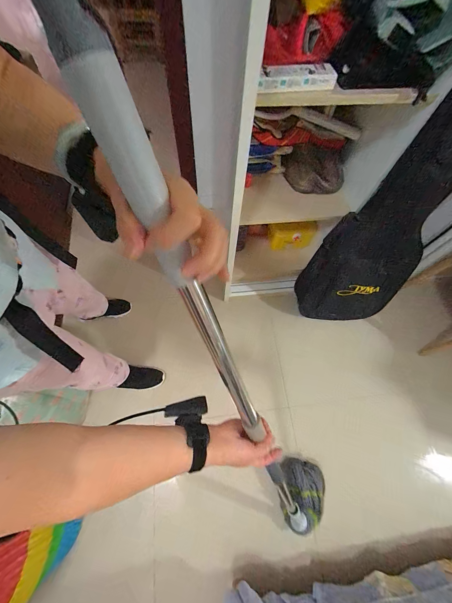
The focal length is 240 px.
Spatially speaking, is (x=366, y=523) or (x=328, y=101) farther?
(x=366, y=523)

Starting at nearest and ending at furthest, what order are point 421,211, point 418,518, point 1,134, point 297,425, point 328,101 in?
point 1,134
point 328,101
point 421,211
point 418,518
point 297,425

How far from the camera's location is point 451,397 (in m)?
1.107

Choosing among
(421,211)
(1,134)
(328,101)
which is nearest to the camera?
(1,134)

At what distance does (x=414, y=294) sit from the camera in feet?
3.995

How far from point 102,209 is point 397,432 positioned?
1.531m

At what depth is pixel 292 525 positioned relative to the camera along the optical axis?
34.56 inches

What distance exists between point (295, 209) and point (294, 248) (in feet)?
0.900

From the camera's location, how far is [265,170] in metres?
1.002

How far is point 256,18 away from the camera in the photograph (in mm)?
370

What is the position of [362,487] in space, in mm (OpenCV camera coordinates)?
(633, 857, 1103)

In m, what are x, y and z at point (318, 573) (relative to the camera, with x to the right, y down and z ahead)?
(0.332, 0.977, 0.860)

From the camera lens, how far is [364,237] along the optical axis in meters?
0.997

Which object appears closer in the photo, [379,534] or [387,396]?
[379,534]

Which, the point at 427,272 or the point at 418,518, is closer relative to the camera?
the point at 418,518

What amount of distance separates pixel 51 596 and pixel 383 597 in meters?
1.071

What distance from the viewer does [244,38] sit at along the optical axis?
0.353 meters

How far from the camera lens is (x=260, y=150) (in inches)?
35.30

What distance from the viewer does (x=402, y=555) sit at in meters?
0.887

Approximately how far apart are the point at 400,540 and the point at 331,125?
63.10 inches

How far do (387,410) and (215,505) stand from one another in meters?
0.950

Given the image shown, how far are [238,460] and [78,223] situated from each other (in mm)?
1317

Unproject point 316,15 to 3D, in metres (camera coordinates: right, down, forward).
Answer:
(0.205, -0.645, 0.538)
